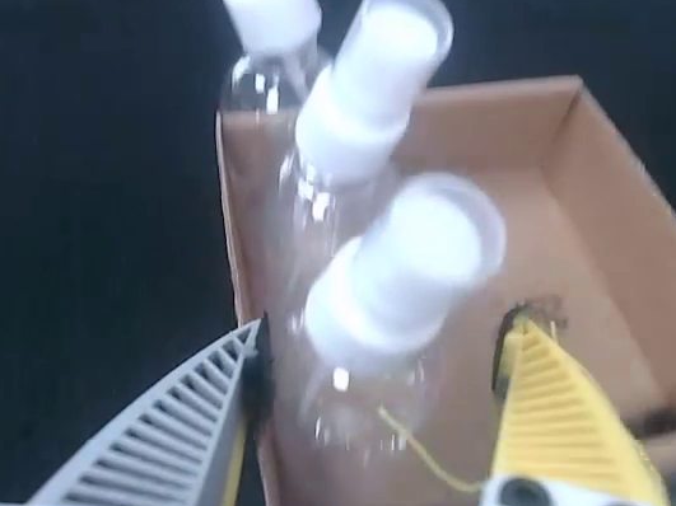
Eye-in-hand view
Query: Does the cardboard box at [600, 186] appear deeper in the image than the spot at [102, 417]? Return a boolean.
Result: true
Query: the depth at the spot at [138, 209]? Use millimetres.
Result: roughly 286 millimetres
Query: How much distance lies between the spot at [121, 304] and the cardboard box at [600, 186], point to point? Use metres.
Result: roughly 0.230 metres
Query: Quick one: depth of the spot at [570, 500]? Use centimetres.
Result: roughly 7.7 centimetres
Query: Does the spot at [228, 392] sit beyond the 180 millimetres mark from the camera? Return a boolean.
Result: false
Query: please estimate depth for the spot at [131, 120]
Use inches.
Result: roughly 12.8 inches
